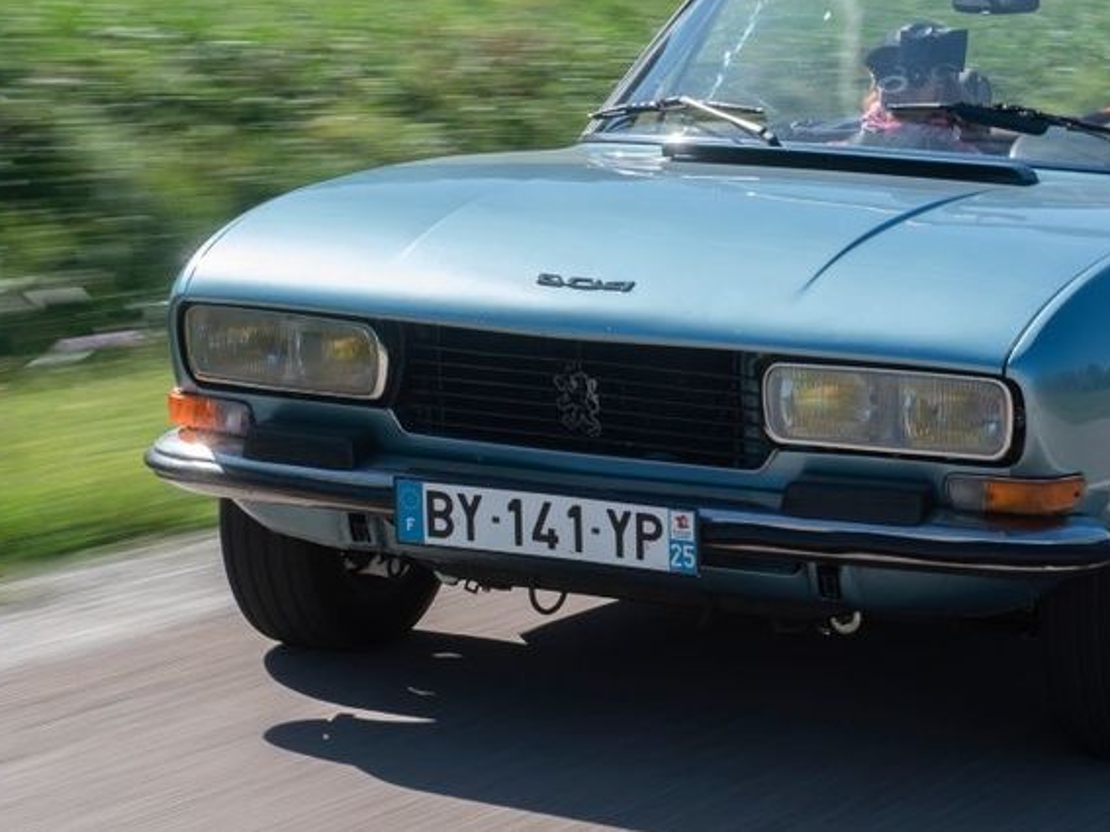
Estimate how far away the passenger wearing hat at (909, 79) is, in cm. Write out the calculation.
Endpoints: (865, 100), (984, 100)
Real span ≈ 25.3 cm
Apparent span = 984 - 865 = 119 px
Focal length ≈ 2750 px
Distance = focal length · real span / apparent span = 2750 · 25.3 / 119 = 584.7 cm
